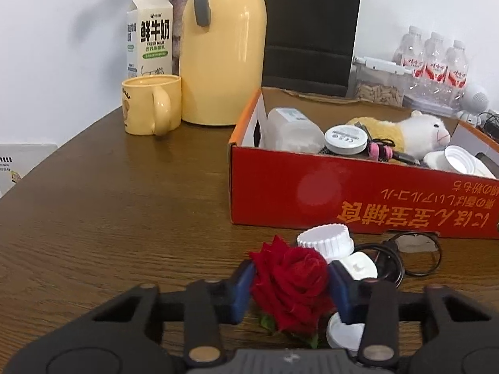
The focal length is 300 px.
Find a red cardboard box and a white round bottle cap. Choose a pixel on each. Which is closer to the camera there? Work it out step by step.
Red cardboard box: pixel (275, 188), depth ≈ 21.9 cm
White round bottle cap: pixel (344, 139), depth ≈ 26.4 cm
Comparison: 21.9 < 26.4
Closer to the camera: red cardboard box
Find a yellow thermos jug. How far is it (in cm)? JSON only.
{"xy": [225, 12], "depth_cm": 35.4}
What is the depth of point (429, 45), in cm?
58.6
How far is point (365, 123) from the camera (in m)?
0.34
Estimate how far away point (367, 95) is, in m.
0.55
